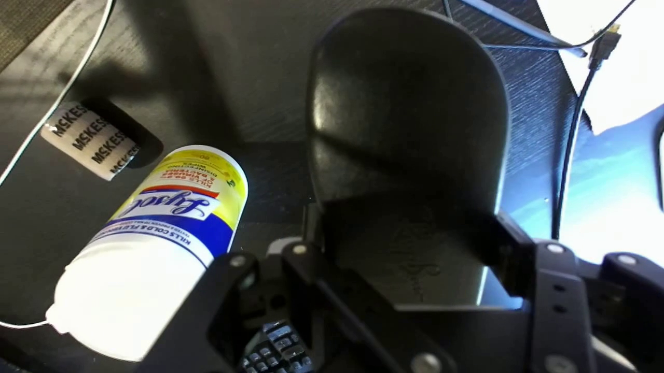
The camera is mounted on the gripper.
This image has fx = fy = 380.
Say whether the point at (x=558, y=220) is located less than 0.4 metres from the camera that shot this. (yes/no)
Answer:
No
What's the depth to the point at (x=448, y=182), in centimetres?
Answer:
13.9 centimetres
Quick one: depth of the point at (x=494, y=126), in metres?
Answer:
0.132 metres
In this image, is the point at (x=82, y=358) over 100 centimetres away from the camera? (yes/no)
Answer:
No
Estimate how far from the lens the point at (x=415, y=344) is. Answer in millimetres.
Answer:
73 millimetres
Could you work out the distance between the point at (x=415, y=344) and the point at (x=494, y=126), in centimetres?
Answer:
8.8 centimetres
